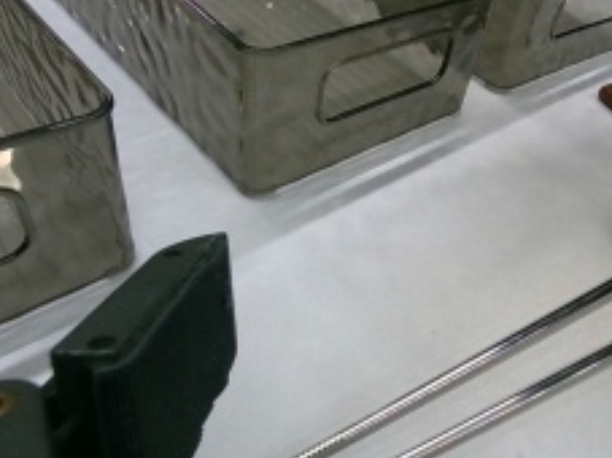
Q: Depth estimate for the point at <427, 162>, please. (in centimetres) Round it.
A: 30 centimetres from the camera.
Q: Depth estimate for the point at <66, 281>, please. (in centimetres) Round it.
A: 23 centimetres from the camera.
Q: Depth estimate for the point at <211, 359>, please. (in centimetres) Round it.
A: 9 centimetres from the camera.
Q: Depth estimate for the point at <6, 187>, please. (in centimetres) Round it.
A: 18 centimetres from the camera.
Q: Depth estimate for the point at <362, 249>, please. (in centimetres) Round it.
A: 26 centimetres from the camera.
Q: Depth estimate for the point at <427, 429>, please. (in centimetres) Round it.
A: 20 centimetres from the camera.
